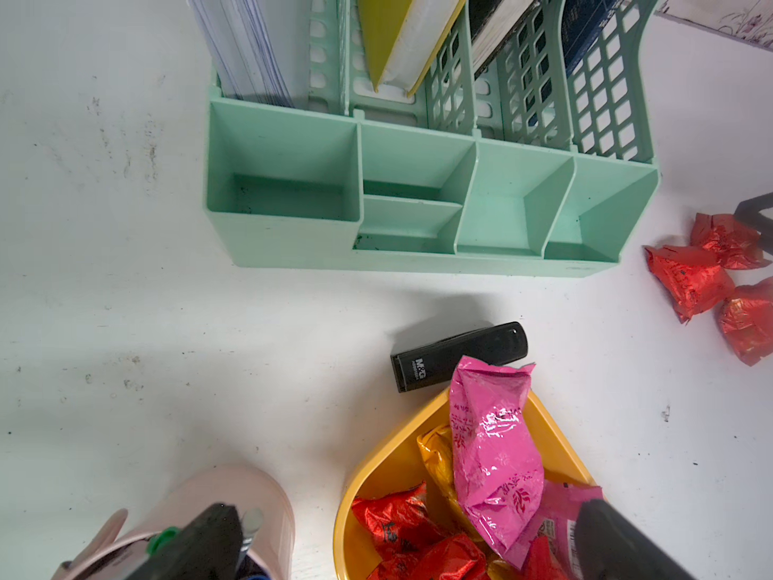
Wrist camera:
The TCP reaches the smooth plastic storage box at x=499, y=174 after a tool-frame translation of seventy millimetres to the right, fifty-three millimetres up and two hundred thirty-eight millimetres forward.
